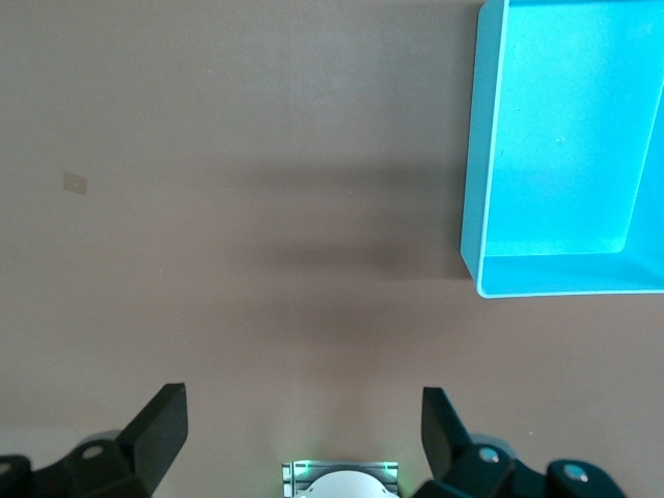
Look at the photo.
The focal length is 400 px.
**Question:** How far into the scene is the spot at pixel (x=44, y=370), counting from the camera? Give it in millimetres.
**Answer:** 614 mm, roughly.

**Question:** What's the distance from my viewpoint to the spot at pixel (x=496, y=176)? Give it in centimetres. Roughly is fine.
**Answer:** Around 51 cm.

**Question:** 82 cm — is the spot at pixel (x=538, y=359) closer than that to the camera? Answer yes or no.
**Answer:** Yes.

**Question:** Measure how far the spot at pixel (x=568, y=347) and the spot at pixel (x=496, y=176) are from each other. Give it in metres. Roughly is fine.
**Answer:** Approximately 0.29 m.

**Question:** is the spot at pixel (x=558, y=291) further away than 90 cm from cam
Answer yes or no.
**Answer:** No.

